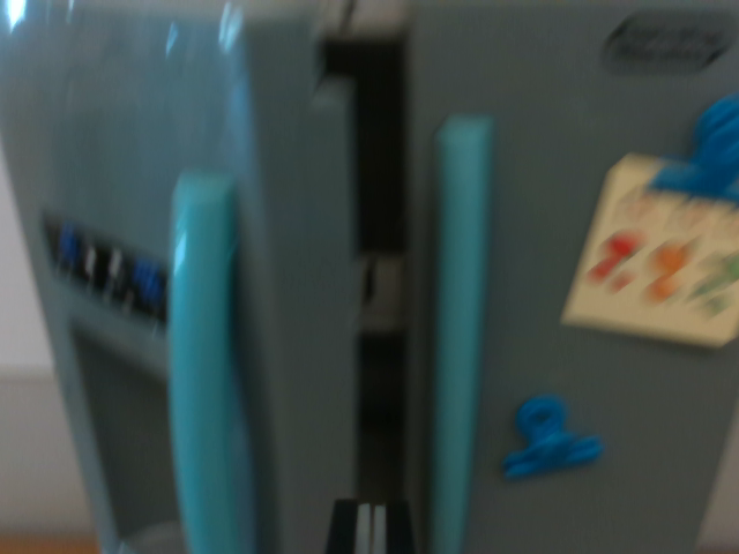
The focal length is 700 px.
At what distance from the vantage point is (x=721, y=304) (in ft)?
1.039

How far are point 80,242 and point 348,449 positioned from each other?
0.459ft

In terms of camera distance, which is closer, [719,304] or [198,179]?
[198,179]

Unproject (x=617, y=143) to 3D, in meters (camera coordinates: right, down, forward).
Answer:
(0.100, -0.058, 0.294)

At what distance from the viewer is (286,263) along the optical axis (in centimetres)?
23.0

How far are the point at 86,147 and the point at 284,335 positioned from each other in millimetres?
110

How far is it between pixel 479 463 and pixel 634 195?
15.1 centimetres

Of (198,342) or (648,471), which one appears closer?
(198,342)

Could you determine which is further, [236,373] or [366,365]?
[366,365]

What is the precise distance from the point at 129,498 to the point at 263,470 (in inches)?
6.04

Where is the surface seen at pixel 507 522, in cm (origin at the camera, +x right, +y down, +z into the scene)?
(7.0, 12.5, 37.2)

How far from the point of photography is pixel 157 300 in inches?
10.54

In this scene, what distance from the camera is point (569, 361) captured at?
33.4 cm

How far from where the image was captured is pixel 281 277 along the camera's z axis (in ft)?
0.752

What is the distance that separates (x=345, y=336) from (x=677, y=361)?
0.167 meters

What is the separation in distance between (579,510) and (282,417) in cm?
19.8

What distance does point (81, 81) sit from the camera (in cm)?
25.8

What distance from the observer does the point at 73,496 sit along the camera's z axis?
2.111 ft

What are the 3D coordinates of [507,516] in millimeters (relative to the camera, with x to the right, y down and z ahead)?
(69, 121, 371)

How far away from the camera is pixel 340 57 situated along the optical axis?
32.6 centimetres

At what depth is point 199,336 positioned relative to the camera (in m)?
0.230
